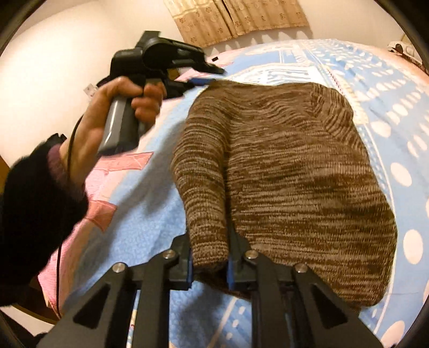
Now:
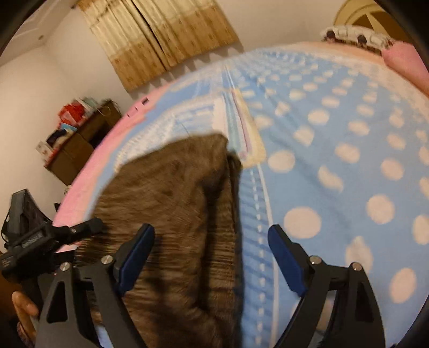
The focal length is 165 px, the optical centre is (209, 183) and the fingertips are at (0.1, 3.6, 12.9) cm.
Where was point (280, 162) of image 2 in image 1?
[380, 128]
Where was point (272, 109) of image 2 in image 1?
[363, 90]
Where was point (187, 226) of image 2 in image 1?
[348, 139]
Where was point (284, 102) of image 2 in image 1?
[373, 88]
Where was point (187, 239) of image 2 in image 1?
[354, 147]
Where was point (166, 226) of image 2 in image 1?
[326, 136]
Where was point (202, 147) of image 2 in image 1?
[328, 93]
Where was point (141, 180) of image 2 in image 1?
[268, 102]
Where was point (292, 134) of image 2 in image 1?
[385, 113]
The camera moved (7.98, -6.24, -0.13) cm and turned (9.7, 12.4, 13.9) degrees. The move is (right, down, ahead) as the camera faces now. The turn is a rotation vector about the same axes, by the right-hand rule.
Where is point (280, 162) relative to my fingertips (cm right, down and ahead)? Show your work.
Same point in image 1: (380, 128)
Lens distortion: too large to triangulate
Estimated depth ≈ 14.7 cm
Right of the camera ≈ 6.9 cm
Down from the camera ≈ -2.0 cm
From the fingertips = (right, down, depth) − fingertips = (6.9, -2.0, 14.7) − (0.1, 3.6, 12.9) = (6.8, -5.6, 1.8) cm
Between the fingers? no
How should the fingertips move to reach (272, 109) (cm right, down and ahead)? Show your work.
Same point in image 1: (363, 90)
Lens distortion: too large to triangulate
Estimated depth ≈ 21.0 cm
Right of the camera ≈ 9.2 cm
Down from the camera ≈ -10.7 cm
From the fingertips = (right, down, depth) − fingertips = (9.2, -10.7, 21.0) − (0.1, 3.6, 12.9) = (9.1, -14.3, 8.1) cm
Between the fingers? no
